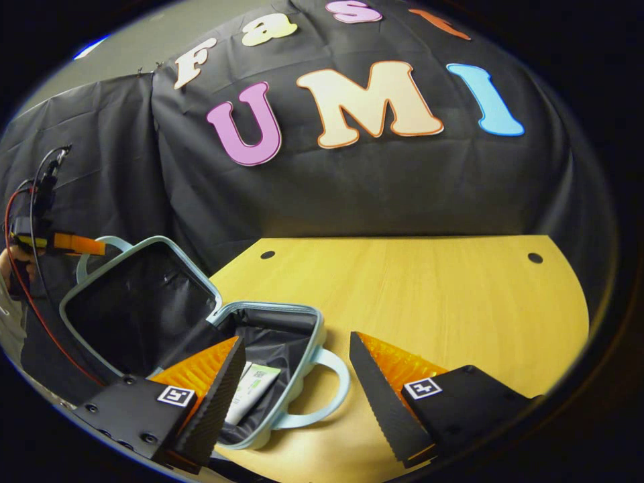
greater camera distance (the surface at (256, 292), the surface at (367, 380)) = surface at (256, 292)
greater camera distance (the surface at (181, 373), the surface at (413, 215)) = surface at (413, 215)
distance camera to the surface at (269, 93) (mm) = 525
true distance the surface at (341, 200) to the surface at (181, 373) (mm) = 645
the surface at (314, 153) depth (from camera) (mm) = 604
